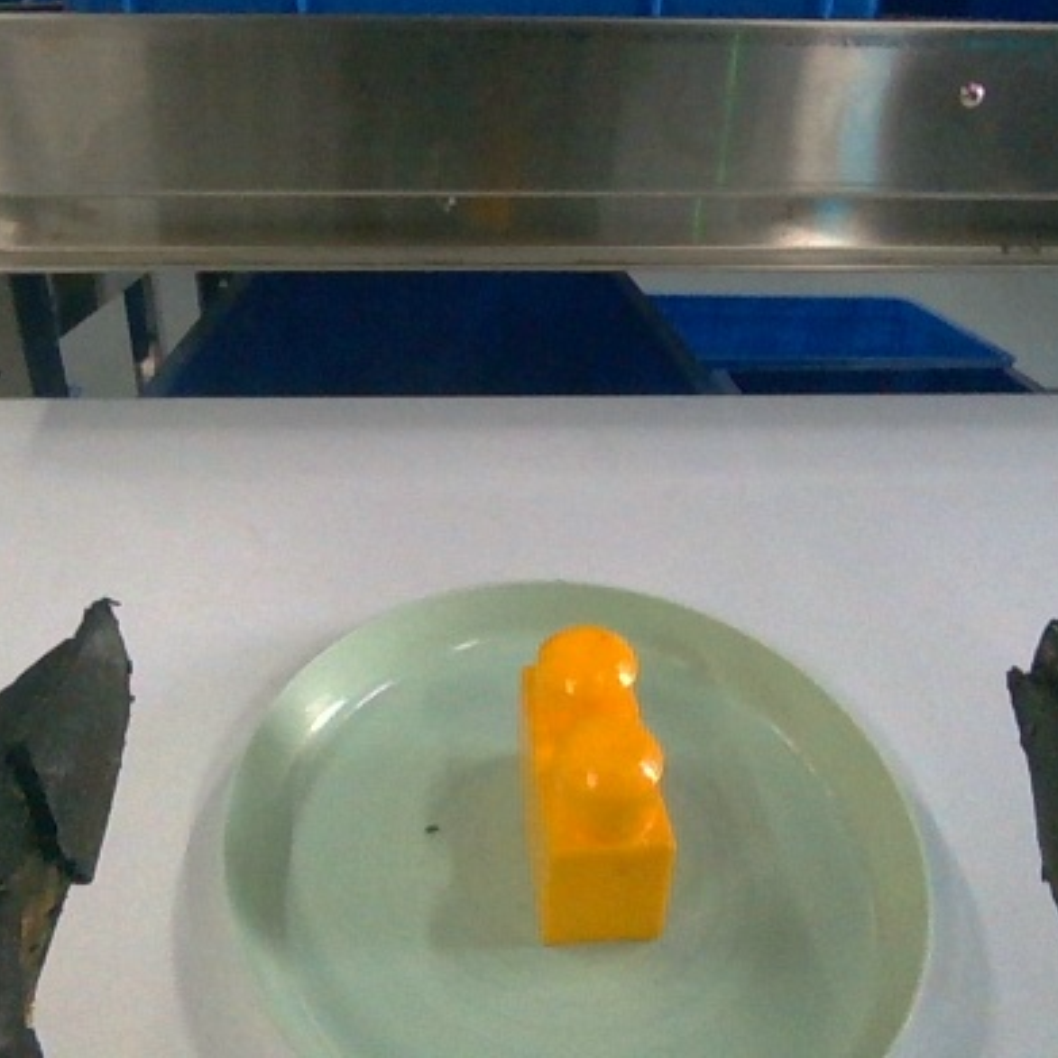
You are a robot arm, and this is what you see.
Input: 2 centimeters: is the yellow block near (596, 788) wider than that? Write 1 for yes and 0 for no.
Output: 1
Input: Check the length of the yellow block near (596, 788). Reply in plain English.
Output: I'd guess 7.9 centimeters.
